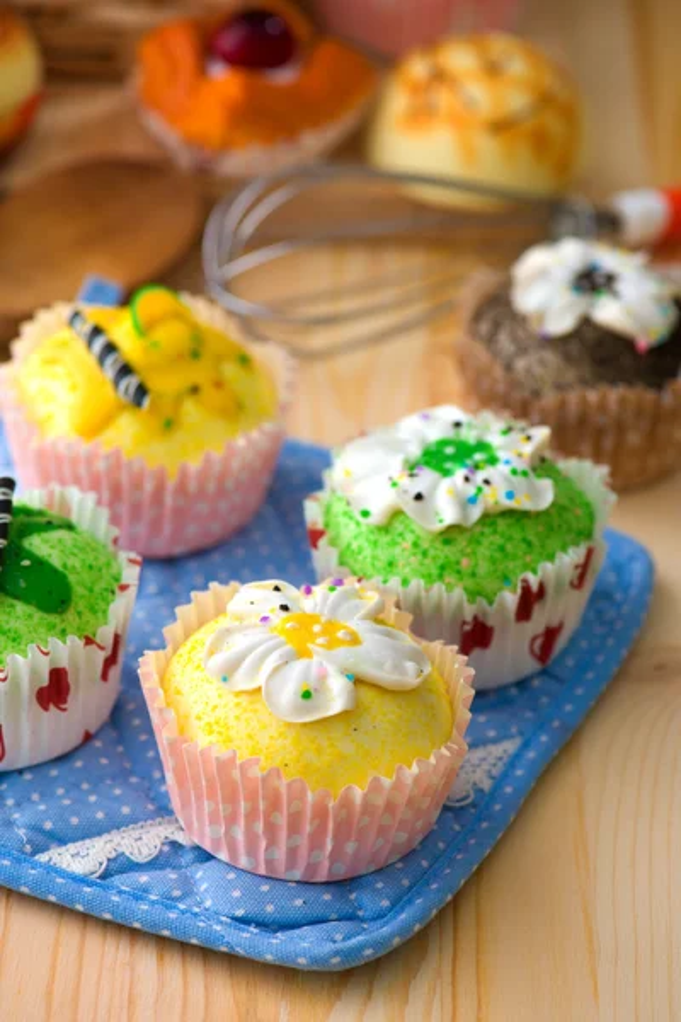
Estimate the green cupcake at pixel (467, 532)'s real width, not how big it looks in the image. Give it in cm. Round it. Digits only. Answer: 6
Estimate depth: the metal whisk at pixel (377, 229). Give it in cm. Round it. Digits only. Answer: 65
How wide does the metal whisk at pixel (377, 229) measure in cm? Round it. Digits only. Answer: 5
